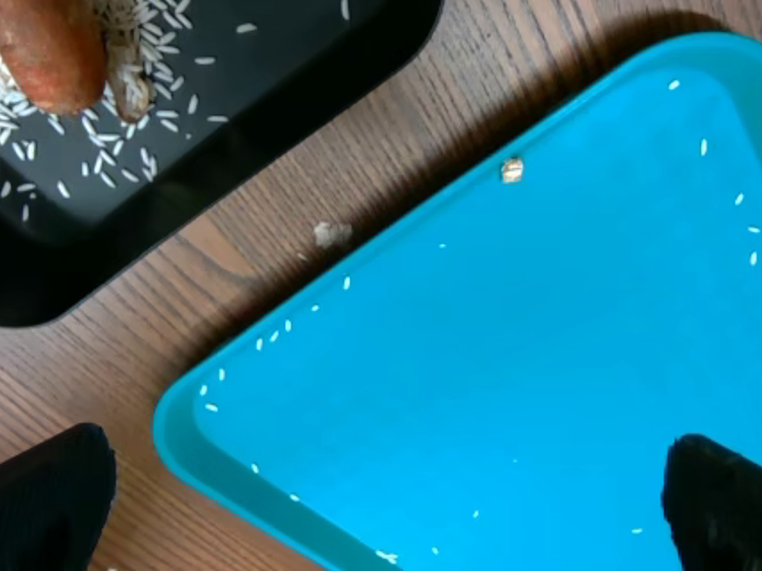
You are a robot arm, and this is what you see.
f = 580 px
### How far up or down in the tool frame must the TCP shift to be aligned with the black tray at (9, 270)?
2.4cm down

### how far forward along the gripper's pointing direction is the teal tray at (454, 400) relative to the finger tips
About 15.1cm

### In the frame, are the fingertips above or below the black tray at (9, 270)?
Below

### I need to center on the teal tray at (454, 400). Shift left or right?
Right

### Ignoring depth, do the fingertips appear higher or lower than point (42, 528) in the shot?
Higher

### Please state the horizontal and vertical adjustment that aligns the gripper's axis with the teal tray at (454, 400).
3.1cm right, 11.7cm down

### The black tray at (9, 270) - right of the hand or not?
No

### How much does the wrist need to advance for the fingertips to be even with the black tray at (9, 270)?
About 11.0cm

